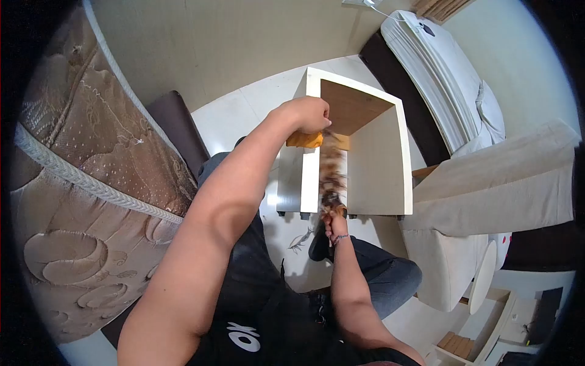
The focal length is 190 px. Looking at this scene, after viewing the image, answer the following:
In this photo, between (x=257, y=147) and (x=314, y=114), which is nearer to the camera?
(x=257, y=147)

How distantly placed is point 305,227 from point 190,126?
643 millimetres

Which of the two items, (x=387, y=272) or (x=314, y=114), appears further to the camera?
(x=387, y=272)

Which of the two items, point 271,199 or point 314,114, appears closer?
point 314,114

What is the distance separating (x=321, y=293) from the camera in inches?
19.19

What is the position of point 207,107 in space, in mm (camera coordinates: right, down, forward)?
(-458, -400, 797)

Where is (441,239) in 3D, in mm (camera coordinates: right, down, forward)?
(498, 179, 499)

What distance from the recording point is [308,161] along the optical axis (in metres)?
0.48

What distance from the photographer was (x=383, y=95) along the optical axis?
1.927ft

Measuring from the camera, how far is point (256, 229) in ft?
1.25

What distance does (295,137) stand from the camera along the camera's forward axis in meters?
0.40

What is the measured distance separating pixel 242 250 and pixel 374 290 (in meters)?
0.38

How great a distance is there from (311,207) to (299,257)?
1.519ft

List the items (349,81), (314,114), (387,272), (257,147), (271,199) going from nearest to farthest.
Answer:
1. (257,147)
2. (314,114)
3. (387,272)
4. (349,81)
5. (271,199)

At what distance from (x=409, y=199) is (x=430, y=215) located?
0.316ft

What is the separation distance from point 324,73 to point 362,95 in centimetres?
16.7

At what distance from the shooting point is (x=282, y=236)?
2.739 feet

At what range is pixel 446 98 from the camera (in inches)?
28.15

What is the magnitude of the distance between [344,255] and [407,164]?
1.246 feet

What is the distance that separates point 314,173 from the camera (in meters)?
0.48

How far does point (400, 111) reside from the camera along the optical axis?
598mm

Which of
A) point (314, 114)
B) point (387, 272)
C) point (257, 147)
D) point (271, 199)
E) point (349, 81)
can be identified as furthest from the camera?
point (271, 199)

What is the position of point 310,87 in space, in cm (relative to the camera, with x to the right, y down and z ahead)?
(3.4, -30.2, 51.0)
